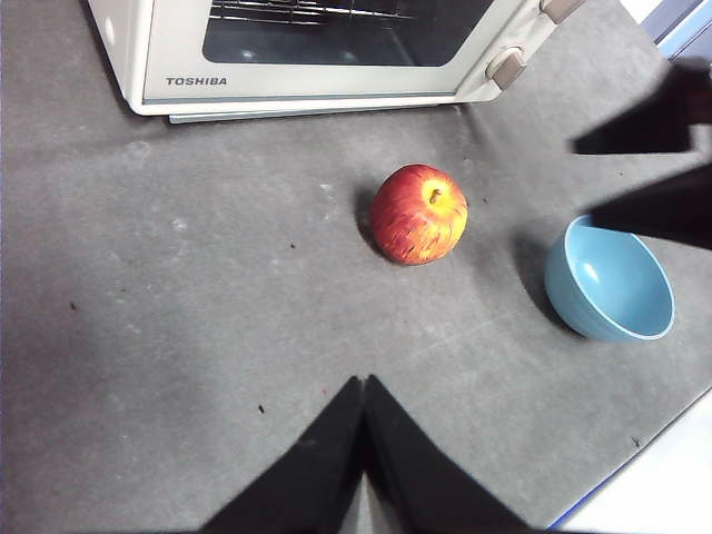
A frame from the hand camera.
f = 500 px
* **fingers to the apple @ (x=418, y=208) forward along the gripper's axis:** 25.6cm
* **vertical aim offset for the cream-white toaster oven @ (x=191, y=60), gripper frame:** 8.2cm up
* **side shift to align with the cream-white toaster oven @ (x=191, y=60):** 11.2cm to the left
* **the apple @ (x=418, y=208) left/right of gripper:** right
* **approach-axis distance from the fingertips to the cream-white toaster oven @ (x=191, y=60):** 24.9cm
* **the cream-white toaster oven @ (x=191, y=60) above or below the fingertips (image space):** above
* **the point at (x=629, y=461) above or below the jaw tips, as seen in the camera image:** below
